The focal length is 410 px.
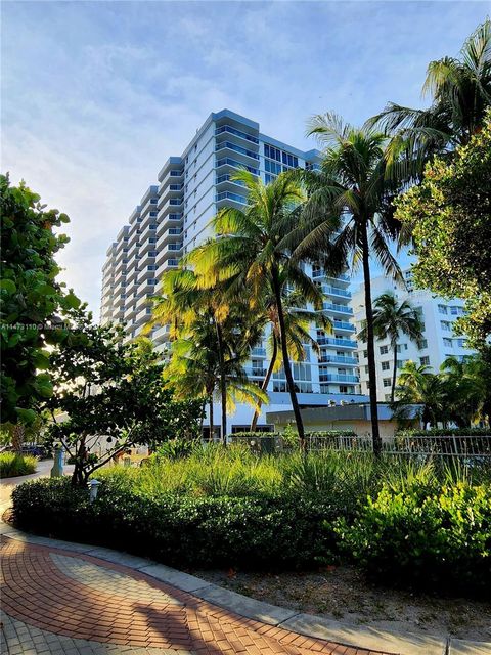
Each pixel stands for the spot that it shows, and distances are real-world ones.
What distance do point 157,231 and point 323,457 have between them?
69.9 meters

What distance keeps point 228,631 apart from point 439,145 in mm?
11815

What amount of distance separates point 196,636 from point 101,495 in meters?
4.77

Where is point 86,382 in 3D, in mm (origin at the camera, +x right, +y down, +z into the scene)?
(-3582, 1232, 9328)

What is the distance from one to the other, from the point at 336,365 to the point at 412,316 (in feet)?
62.5

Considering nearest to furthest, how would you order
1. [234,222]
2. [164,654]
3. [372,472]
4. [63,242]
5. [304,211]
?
[164,654] < [63,242] < [372,472] < [304,211] < [234,222]

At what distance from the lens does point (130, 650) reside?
11.9 ft

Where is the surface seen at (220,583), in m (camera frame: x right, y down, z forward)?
(-0.32, 3.22, 5.21)

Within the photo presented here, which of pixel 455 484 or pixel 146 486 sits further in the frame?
pixel 146 486

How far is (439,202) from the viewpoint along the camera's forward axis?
8039 millimetres

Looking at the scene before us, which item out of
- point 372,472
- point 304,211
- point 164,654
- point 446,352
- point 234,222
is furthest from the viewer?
point 446,352

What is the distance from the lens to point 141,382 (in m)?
9.30

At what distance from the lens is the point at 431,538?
4.53 meters

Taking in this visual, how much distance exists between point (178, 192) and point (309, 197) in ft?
191

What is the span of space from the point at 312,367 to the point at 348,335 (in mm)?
10988

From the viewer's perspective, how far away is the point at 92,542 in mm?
7254

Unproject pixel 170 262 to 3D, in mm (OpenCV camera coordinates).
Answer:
(-12103, -10456, 66688)

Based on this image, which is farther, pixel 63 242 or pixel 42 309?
pixel 63 242

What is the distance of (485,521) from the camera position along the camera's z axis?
4.49 m

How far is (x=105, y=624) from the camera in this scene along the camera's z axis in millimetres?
4098

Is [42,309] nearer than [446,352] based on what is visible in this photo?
Yes

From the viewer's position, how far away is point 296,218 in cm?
1606

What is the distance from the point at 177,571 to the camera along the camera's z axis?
18.5 feet
